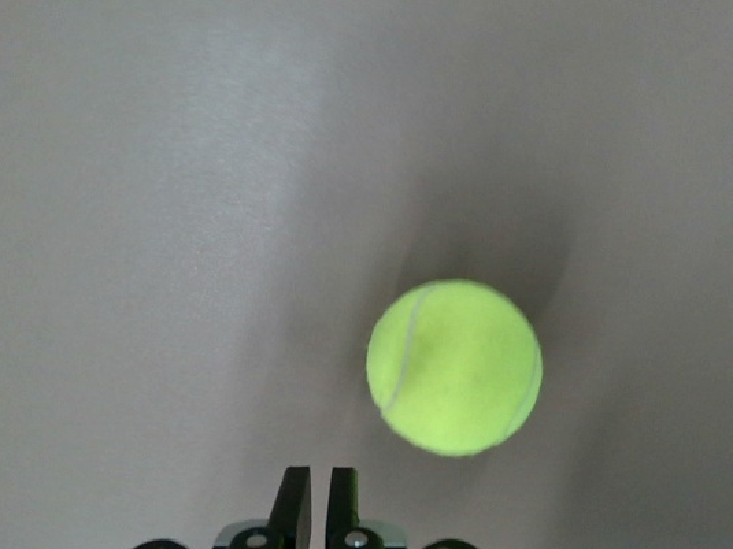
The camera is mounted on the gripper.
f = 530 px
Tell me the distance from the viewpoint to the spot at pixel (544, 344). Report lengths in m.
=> ~0.212m
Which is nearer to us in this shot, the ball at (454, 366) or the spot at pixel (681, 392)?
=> The ball at (454, 366)
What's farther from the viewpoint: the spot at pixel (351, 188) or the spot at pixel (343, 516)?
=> The spot at pixel (351, 188)
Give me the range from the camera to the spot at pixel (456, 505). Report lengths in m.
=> ~0.219m
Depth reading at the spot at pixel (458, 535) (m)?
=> ~0.221m
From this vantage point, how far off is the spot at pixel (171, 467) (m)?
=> ~0.214m
